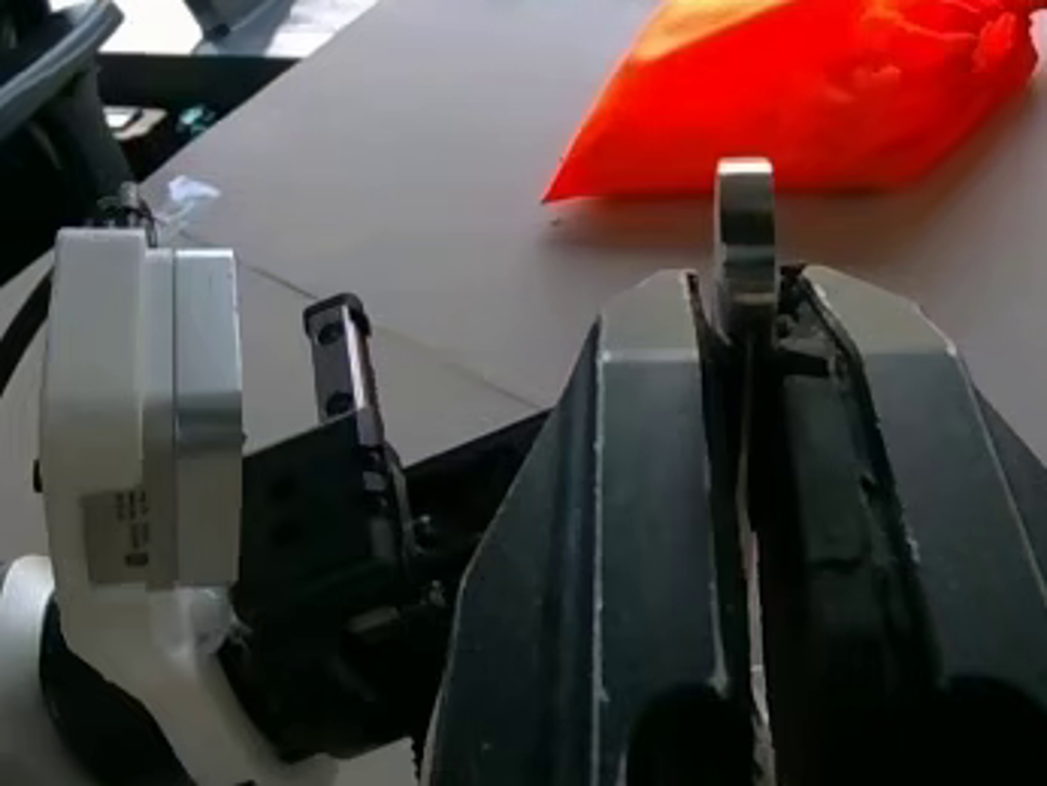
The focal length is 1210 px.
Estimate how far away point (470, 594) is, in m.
0.066
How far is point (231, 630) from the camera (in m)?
0.206
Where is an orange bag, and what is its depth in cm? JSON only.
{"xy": [848, 80], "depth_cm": 45.0}
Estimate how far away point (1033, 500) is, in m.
0.068
